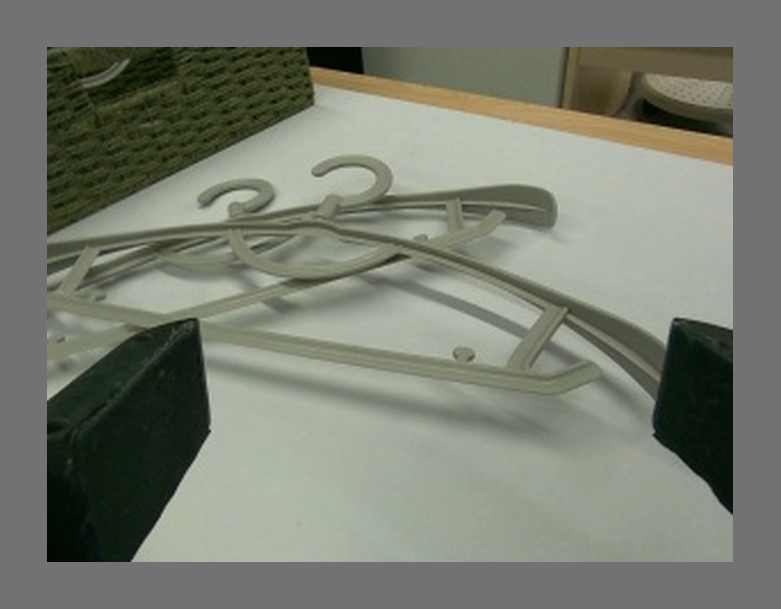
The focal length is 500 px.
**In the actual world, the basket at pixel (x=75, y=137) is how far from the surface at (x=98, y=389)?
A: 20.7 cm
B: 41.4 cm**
B

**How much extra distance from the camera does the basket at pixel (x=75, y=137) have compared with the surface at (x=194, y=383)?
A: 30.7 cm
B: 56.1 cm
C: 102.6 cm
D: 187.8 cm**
A

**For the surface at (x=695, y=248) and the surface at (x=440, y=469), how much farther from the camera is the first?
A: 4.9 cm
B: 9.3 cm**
B

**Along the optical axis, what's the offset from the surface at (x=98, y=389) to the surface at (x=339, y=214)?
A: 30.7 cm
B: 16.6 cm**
A

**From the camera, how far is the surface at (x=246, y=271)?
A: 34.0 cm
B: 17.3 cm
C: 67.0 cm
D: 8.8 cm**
A

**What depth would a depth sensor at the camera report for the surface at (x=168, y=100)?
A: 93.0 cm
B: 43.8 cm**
B

